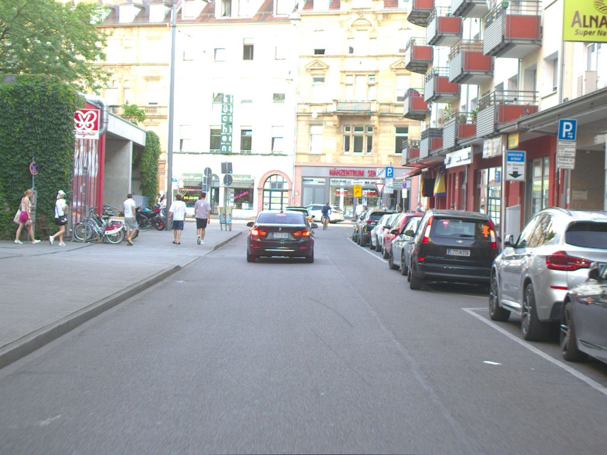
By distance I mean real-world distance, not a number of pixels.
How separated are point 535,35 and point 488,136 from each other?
4677 millimetres

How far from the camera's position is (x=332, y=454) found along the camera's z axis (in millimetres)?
8132

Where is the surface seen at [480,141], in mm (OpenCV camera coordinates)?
(6538, -3167, 47973)

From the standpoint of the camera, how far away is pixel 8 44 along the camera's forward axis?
57103mm

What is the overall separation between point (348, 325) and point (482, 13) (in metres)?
37.9

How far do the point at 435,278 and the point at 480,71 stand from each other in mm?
27089

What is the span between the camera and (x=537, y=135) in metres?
40.3

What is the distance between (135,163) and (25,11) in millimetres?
9499

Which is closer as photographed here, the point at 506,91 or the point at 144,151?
the point at 506,91

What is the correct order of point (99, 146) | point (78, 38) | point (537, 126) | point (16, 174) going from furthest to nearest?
point (78, 38)
point (99, 146)
point (16, 174)
point (537, 126)

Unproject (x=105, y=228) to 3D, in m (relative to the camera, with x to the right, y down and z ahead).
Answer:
(-6.85, 0.04, 45.01)

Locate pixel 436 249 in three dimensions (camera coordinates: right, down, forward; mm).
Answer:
(2530, 420, 24797)

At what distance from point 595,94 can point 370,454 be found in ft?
84.0

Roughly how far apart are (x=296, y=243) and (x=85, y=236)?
1311 centimetres

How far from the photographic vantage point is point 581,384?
12.2 meters

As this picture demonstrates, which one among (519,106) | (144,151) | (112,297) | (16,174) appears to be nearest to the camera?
(112,297)

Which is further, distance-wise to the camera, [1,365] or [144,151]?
[144,151]

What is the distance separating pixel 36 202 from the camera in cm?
4132

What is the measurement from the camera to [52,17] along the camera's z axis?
55.0m

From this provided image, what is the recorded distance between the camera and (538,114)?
3698 cm

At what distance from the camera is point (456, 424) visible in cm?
935

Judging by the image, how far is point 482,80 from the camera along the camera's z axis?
52.4 m

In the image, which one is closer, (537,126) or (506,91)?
(537,126)
